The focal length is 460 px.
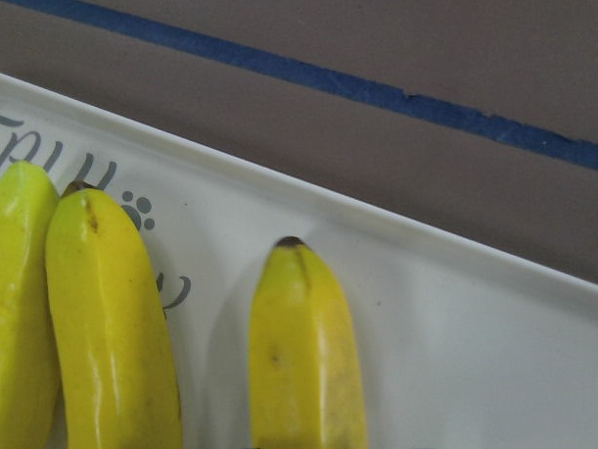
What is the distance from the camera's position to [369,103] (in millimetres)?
189

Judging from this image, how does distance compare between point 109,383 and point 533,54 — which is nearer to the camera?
point 109,383

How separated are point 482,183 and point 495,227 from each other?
0.060ft

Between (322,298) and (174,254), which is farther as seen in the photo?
(174,254)

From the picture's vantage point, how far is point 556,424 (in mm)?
169

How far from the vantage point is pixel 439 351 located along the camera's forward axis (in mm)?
178

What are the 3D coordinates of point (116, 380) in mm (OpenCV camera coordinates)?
(-63, 54, 159)

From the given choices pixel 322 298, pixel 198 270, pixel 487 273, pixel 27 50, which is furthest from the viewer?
pixel 27 50

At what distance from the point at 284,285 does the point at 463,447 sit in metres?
0.10

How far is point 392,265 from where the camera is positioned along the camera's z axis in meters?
0.18

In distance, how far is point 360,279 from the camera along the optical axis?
0.18m

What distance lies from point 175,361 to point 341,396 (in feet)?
0.27

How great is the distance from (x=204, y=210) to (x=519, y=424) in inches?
5.97

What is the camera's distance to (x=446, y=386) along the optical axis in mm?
176

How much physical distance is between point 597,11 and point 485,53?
0.147 feet

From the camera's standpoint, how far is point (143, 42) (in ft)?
0.68

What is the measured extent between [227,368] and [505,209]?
0.427 ft

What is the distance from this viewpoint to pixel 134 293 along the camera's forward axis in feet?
0.57

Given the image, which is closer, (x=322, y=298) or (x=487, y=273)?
(x=322, y=298)

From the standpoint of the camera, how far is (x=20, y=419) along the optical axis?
0.563ft

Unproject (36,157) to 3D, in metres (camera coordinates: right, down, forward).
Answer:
(-0.121, -0.031, 0.211)

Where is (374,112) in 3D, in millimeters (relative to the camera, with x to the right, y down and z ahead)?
(31, -46, 189)

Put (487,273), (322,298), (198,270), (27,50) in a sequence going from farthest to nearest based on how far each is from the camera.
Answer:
1. (27,50)
2. (198,270)
3. (487,273)
4. (322,298)
